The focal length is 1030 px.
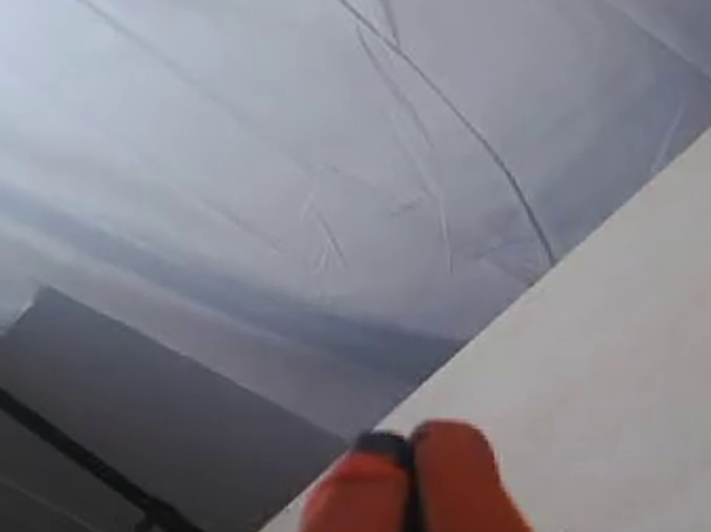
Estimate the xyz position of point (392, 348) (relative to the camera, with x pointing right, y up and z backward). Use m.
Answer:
(0.039, -0.087, -1.105)

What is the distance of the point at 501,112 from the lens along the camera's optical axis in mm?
872

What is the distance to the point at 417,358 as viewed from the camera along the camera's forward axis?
1108 mm

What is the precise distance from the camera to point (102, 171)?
1.03 m

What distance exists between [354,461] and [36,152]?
3.237ft

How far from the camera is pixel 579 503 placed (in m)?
0.55

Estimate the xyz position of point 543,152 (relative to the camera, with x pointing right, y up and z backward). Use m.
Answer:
(0.164, 0.099, -0.890)

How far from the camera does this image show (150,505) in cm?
127.7

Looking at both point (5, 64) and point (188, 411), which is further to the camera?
point (188, 411)

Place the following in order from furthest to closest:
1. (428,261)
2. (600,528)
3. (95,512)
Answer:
(95,512) → (428,261) → (600,528)

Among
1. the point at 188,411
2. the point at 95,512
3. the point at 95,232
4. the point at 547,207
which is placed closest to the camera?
the point at 547,207

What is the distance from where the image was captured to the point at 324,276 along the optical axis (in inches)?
41.61

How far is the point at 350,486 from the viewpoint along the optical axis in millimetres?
100

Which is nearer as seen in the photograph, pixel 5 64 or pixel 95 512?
pixel 5 64

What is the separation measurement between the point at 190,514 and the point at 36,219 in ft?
1.78

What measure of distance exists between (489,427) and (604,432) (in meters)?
0.15

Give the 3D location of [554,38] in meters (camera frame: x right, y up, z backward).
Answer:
(0.159, 0.182, -0.815)

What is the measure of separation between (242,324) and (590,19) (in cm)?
52.9

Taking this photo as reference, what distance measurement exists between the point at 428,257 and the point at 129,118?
309 mm

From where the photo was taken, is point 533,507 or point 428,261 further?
point 428,261

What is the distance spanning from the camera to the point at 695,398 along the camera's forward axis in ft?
1.68

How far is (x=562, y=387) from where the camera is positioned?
2.136 feet

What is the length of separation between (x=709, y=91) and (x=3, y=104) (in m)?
0.64
